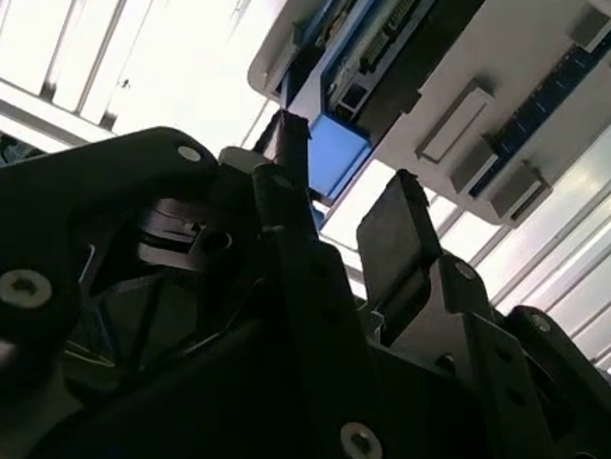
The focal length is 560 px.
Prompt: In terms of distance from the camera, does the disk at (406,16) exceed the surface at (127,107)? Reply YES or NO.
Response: NO

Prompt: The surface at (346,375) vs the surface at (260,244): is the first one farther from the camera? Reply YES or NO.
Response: NO

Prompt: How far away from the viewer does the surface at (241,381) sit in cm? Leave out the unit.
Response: 7.7

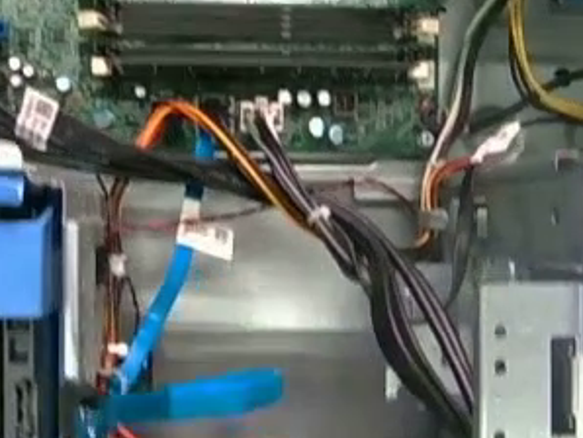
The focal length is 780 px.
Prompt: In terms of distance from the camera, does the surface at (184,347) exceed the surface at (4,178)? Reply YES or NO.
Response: YES

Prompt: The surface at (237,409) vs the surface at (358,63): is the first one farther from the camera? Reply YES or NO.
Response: NO

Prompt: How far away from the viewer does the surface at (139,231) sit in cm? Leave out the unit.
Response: 36.7

